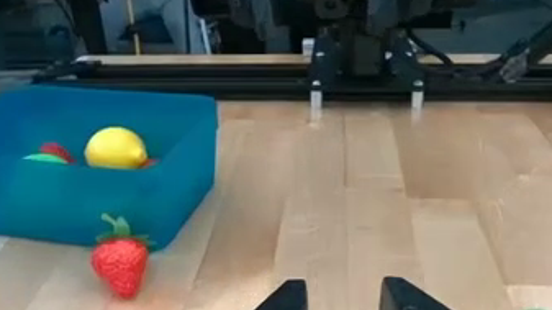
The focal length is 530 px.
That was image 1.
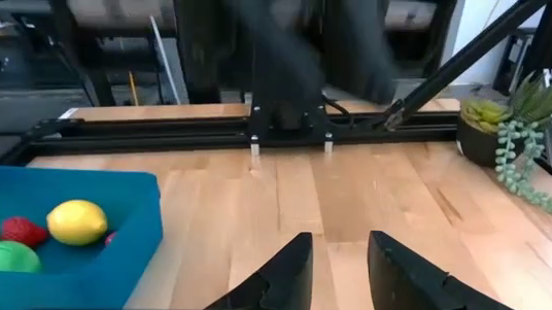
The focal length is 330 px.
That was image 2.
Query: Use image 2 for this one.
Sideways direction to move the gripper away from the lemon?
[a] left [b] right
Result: [b]
